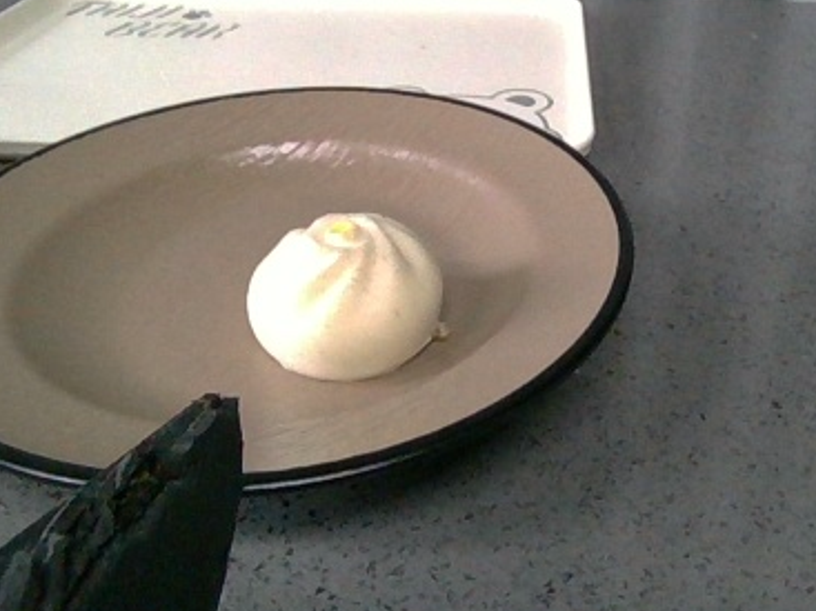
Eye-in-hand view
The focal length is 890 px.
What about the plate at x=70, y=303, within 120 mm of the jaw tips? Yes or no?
no
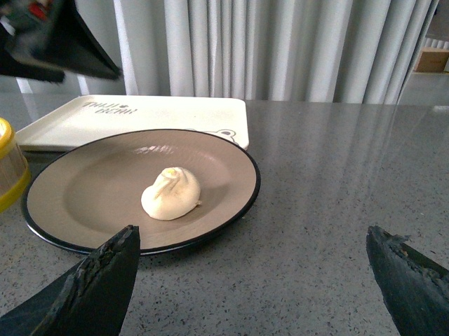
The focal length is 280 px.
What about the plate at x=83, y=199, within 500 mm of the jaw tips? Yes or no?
yes
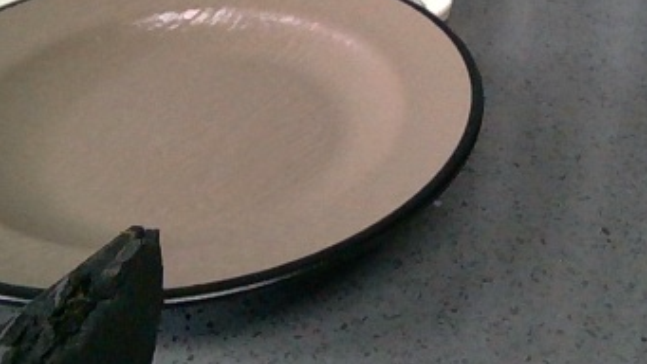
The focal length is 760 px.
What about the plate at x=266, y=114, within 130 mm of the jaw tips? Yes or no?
no
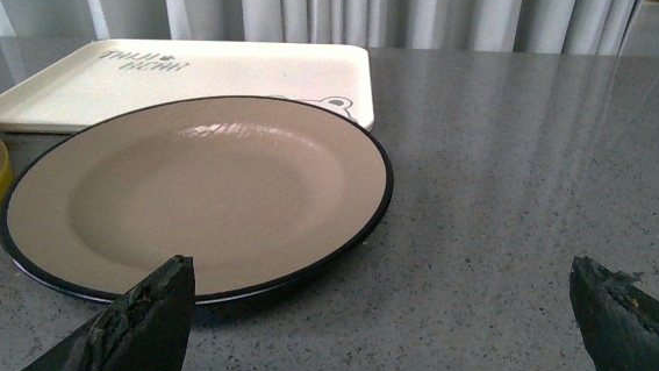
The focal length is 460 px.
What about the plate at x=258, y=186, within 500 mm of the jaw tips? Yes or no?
yes
